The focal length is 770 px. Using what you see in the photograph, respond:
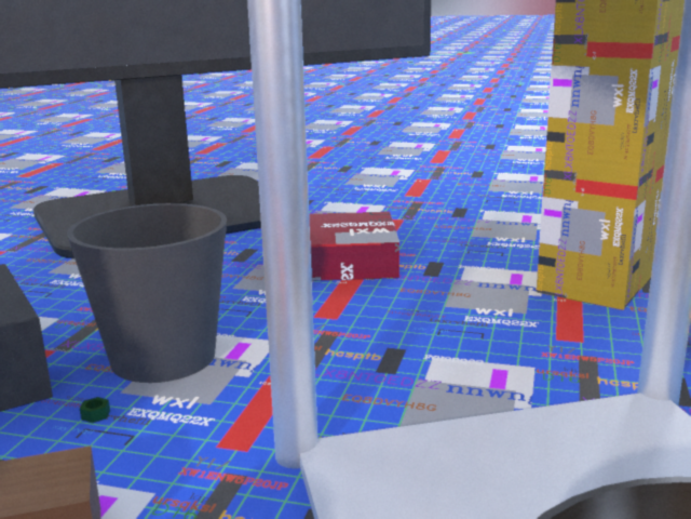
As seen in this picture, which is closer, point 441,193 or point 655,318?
point 655,318

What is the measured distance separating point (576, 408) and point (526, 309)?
135 millimetres

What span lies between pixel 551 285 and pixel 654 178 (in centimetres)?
9.6

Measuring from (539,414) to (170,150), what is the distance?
46.0 centimetres

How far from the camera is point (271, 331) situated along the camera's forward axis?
0.32 m

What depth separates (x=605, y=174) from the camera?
475mm

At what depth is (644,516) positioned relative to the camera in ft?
0.82

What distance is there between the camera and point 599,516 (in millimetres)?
245

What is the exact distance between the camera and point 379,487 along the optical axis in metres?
0.32

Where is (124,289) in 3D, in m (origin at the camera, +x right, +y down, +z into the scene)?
(-0.112, 0.015, 0.390)

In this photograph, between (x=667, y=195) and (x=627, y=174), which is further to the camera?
(x=627, y=174)

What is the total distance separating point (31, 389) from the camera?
39.7 centimetres

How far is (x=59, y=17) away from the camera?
2.046 feet

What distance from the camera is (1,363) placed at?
38.5 cm

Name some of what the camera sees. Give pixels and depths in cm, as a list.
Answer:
- cup (153, 285): 39.0 cm
- nut (95, 410): 37.9 cm
- box (353, 245): 54.6 cm
- monitor (154, 87): 68.5 cm

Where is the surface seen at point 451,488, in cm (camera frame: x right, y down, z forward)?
(4.3, 9.3, 31.4)

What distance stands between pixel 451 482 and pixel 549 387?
11.0cm

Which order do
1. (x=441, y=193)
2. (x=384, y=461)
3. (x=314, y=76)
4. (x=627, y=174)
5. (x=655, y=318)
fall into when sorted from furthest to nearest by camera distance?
(x=314, y=76), (x=441, y=193), (x=627, y=174), (x=655, y=318), (x=384, y=461)
